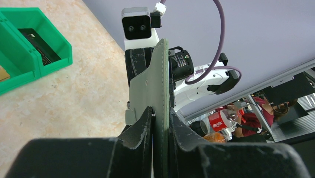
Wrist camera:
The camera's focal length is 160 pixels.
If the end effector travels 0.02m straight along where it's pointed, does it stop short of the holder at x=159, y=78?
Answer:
no
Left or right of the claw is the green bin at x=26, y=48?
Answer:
left
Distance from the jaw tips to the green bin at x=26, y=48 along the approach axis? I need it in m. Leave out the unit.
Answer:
0.251
